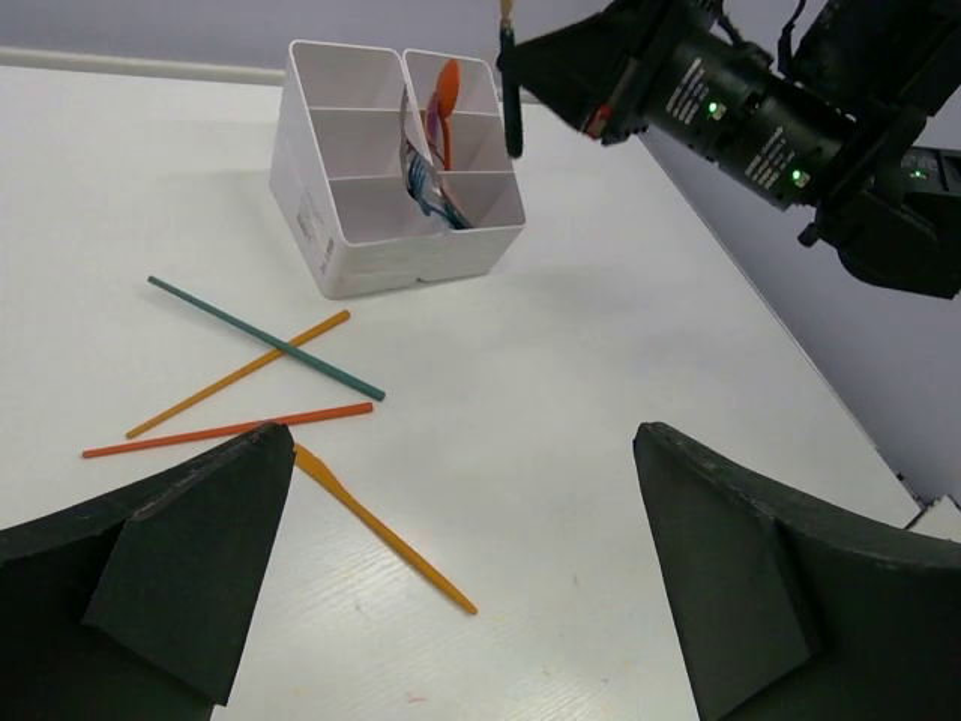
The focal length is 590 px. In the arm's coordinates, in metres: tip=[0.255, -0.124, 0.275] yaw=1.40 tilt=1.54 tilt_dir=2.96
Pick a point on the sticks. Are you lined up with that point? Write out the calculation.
Sticks: at (263, 338)
Spot straight below the gripper: (291, 645)
Error right in the picture ~ -0.061 m
Error up in the picture ~ 0.205 m
Picture right, in the arm's axes = (cos(yaw), sin(yaw)) = (cos(1.40), sin(1.40)) = (0.170, 0.985)
Picture up, in the arm's axes = (-sin(yaw), cos(yaw)) = (-0.985, 0.170)
Move = error right * picture right + error up * picture up = -0.061 * (0.170, 0.985) + 0.205 * (-0.985, 0.170) = (-0.212, -0.025) m
Target = tip + move = (0.255, -0.124) + (-0.212, -0.025) = (0.043, -0.149) m
Length of the move = sqrt((-0.212)**2 + (-0.025)**2) = 0.213 m
Lined up (within 0.02 m)? 0.213 >= 0.02, so no
